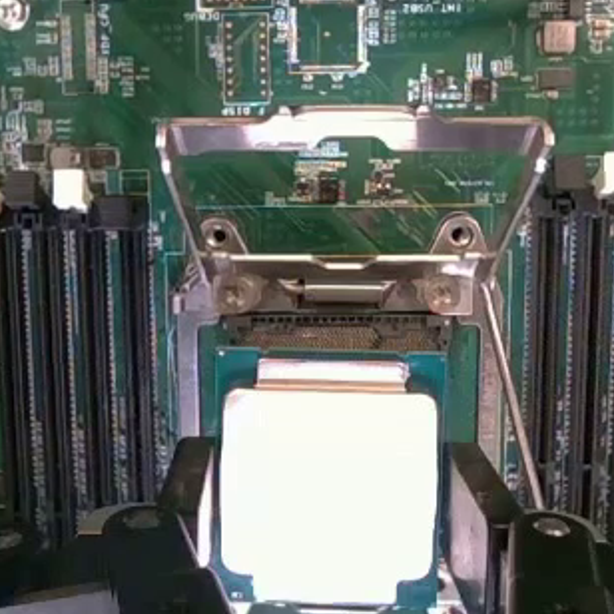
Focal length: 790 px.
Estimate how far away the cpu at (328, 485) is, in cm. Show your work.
Physical size: about 3.8 cm
Opposite edges: (328, 391), (328, 605)
Size in the image = 605 - 391 = 214 px
Distance from the camera = focal length * physical size / size in the image = 790 * 3.8 / 214 = 14.0 cm
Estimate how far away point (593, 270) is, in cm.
17.8
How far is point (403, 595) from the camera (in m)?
0.144
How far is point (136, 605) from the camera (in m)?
0.085
